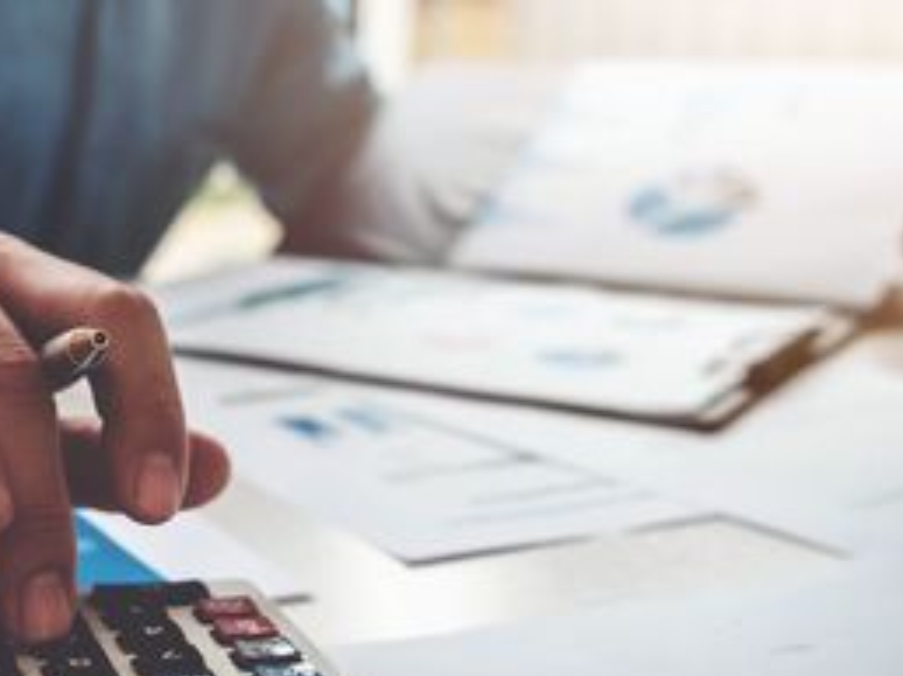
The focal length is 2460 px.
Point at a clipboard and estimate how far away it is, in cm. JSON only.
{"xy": [502, 334], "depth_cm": 94.7}
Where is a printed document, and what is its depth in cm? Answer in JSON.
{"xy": [726, 176], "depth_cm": 110.9}
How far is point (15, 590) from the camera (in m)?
0.576
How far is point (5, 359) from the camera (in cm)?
59.6
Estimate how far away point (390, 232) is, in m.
1.164
